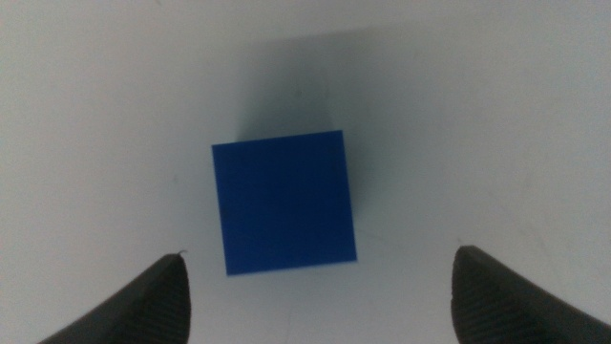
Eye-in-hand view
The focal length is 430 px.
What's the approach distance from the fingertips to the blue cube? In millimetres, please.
53
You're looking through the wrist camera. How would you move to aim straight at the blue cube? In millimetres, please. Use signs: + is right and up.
-13, +10
